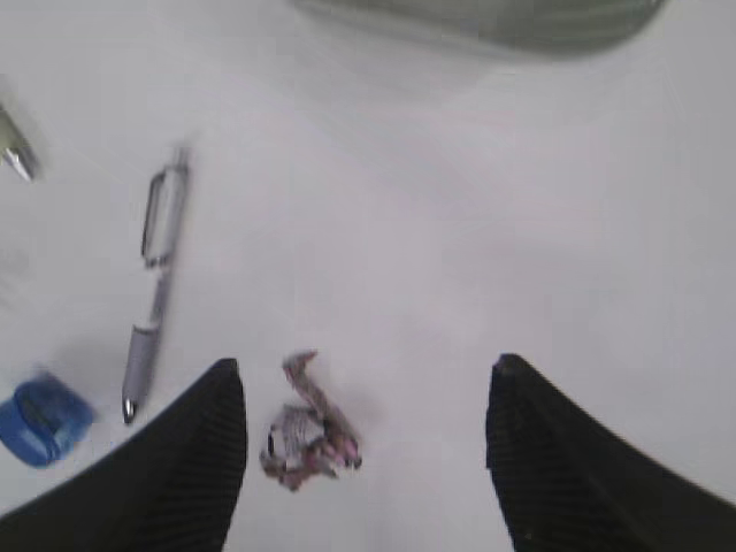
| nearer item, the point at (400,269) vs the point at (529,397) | the point at (529,397) |
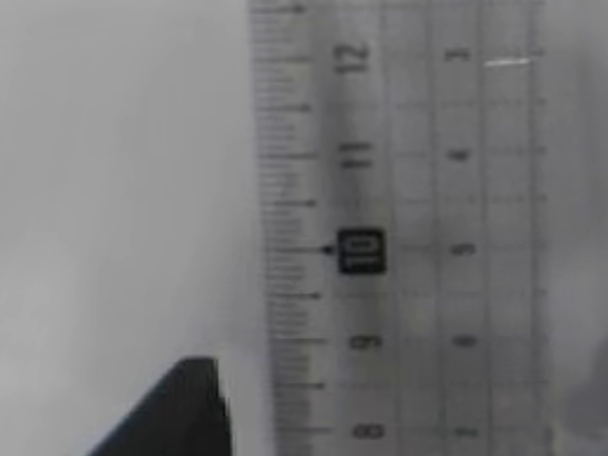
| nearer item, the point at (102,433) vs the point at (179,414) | the point at (179,414) |
